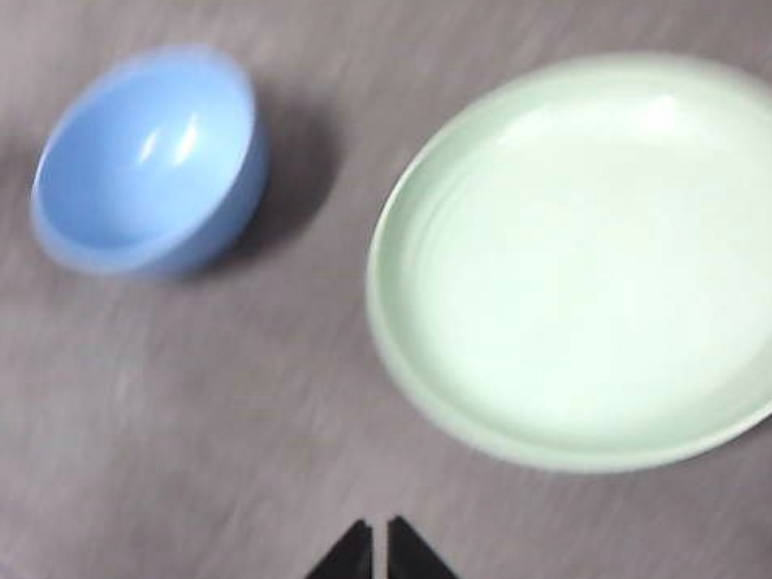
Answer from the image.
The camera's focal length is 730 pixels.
In the plane perpendicular to the gripper's axis, the tool must move to align with the blue bowl located at (148, 184) by 138 millimeters left and 15 millimeters up.
With respect to the gripper tips, the lateral displacement of the green plate located at (617, 260) is 109 millimeters right.
The along-axis distance from the fingertips to the blue bowl located at (148, 184) works out to 351 millimeters.
The green plate located at (617, 260) appears at a camera distance of 333 millimeters.
